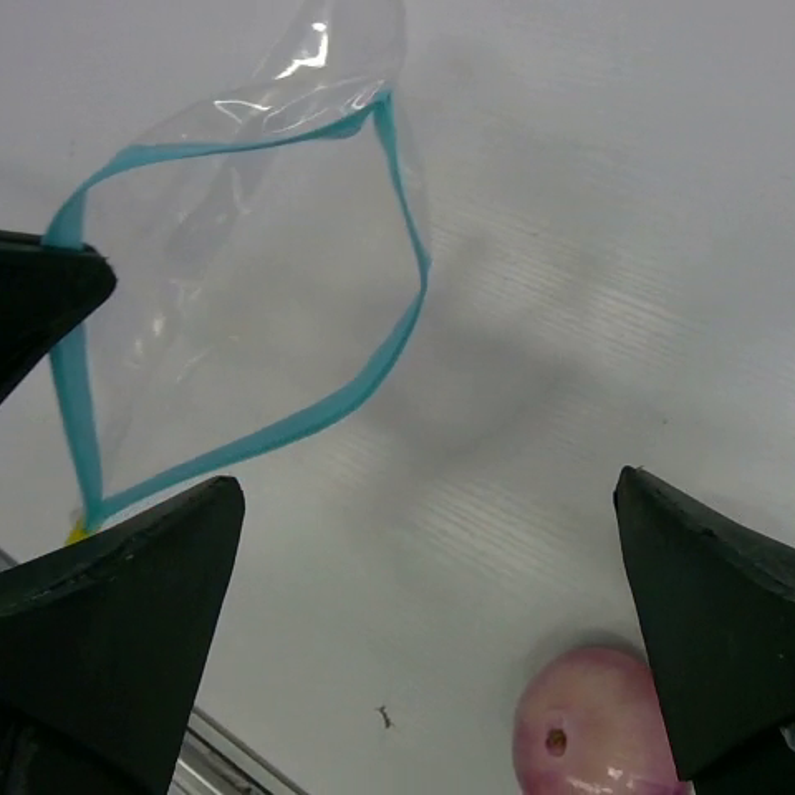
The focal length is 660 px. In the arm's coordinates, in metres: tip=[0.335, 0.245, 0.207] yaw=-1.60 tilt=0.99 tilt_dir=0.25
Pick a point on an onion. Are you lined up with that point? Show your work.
Onion: pixel (588, 727)
Going straight down, the gripper lands at: (587, 462)
Gap right in the image ≈ 0.008 m
Gap up in the image ≈ -0.101 m
Image right, in the arm's axes = (cos(yaw), sin(yaw)) = (cos(-1.60), sin(-1.60)) = (-0.029, -1.000)
Image up, in the arm's axes = (-sin(yaw), cos(yaw)) = (1.000, -0.029)
Move = gap right × image right + gap up × image up = 0.008 × (-0.029, -1.000) + (-0.101) × (1.000, -0.029) = (-0.101, -0.005) m
Target = tip + move = (0.335, 0.245) + (-0.101, -0.005) = (0.234, 0.240) m
Distance to move = √((-0.101)² + (-0.005)²) = 0.101 m
Lined up (within 0.02 m)? 0.101 ≥ 0.02, so no
